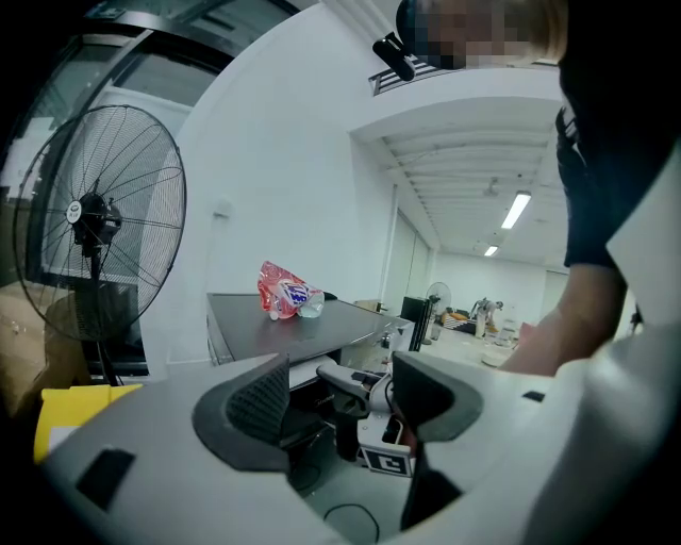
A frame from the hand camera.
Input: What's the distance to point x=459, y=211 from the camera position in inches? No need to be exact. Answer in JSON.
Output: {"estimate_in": 105}
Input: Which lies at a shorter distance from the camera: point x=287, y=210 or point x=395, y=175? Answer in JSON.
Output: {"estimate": "point x=287, y=210"}
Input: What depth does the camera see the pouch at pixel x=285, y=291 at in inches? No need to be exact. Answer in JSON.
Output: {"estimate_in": 19}
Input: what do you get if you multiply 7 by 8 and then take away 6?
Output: you get 50, since 7 times 8 is 56 and 56 minus 6 is 50.
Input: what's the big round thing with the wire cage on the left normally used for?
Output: it's used to blow air around and cool people or a room.
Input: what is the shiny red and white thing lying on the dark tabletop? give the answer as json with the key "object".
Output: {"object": "plastic pouch"}
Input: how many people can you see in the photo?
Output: just one
